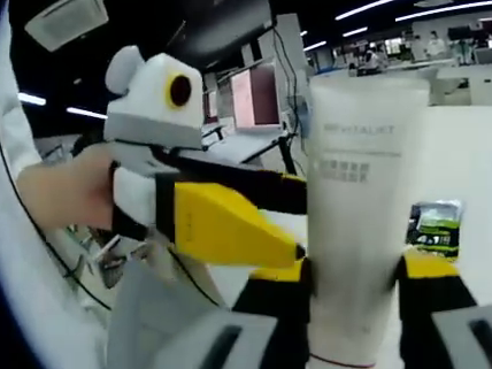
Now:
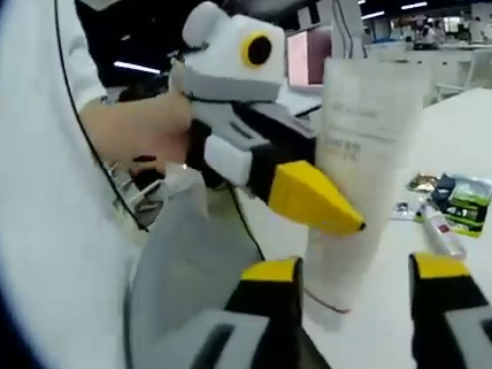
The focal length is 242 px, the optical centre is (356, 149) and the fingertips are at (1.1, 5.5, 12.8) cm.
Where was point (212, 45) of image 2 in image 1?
[132, 90]
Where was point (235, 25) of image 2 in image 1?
[154, 68]
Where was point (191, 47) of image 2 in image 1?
[115, 94]
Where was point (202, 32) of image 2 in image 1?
[124, 77]
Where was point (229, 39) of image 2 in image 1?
[149, 82]
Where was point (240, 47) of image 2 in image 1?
[161, 89]
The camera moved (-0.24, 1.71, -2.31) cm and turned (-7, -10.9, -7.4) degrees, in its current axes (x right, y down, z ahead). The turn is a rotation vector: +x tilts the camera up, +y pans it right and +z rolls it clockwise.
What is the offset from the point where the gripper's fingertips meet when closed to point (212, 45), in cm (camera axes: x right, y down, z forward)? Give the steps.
Same point in image 1: (132, 90)
Lens distortion: too large to triangulate
Depth ≈ 13.4 cm
Right of the camera ≈ -10.0 cm
Down from the camera ≈ -7.2 cm
From the fingertips = (right, down, depth) - fingertips = (-10.0, -7.2, 13.4) - (1.1, 5.5, 12.8) = (-11.1, -12.7, 0.6) cm
Would the fingertips close on that exact spot? no
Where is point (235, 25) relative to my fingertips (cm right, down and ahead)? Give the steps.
Same point in image 1: (154, 68)
Lens distortion: too large to triangulate
Depth ≈ 13.6 cm
Right of the camera ≈ -8.4 cm
Down from the camera ≈ -8.6 cm
From the fingertips = (right, down, depth) - fingertips = (-8.4, -8.6, 13.6) - (1.1, 5.5, 12.8) = (-9.5, -14.1, 0.8) cm
Would the fingertips close on that exact spot? no
